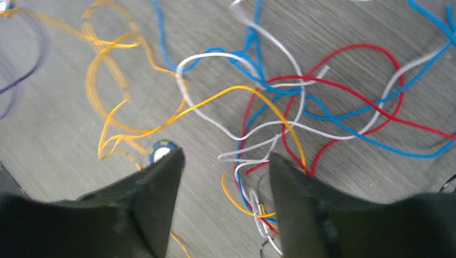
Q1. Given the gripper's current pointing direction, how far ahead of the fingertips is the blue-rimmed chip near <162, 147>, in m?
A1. About 0.048 m.

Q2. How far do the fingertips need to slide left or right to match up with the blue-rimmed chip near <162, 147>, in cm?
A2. Left by 6.2 cm.

